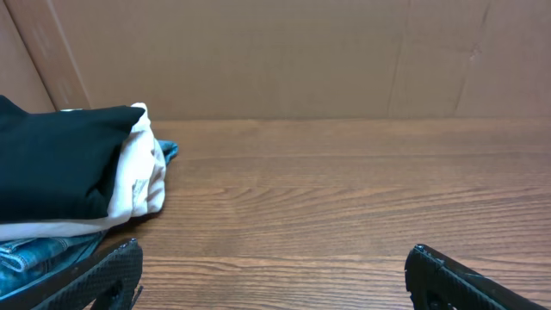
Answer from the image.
pixel column 163, row 247 distance from viewpoint ... 12.3in.
Distance (pixel column 424, row 52, pixel column 232, row 172) ... 17.2in.
pixel column 232, row 172 observed depth ... 17.4in.
pixel column 80, row 58 distance from lens ... 22.5in.
pixel column 80, row 58 to pixel column 433, row 143 dist ... 28.3in.
farther from camera (pixel column 440, row 285 vs pixel column 433, row 143) ... Pixel column 433, row 143.
measured depth of pixel column 21, row 25 ... 21.4in.
range to pixel column 424, row 52 ... 21.3in.
